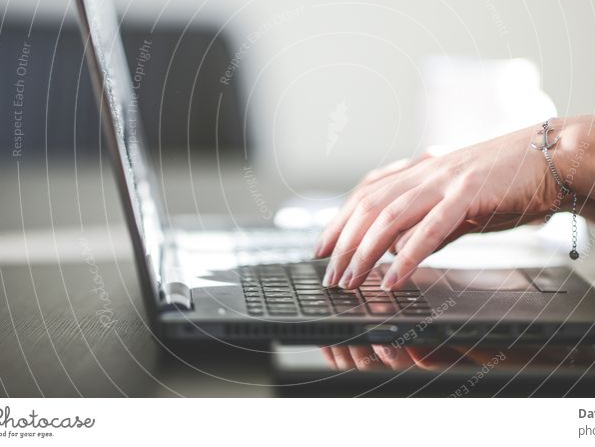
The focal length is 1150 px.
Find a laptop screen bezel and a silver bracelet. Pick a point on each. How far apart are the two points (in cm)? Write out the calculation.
Laptop screen bezel: at (114, 87), depth ≈ 64.2 cm
Silver bracelet: at (558, 180), depth ≈ 68.2 cm
Offset in the image plane ≈ 26.2 cm
Depth offset = 68.2 − 64.2 = 4.0 cm
Straight-line distance = √(offset in the image plane² + depth offset²) = √(26.2² + 4.0²) = 26.5 cm
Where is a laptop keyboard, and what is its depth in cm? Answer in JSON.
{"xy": [322, 299], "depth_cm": 60.9}
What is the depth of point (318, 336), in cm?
57.2
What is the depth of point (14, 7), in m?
0.840
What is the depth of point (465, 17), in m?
0.825
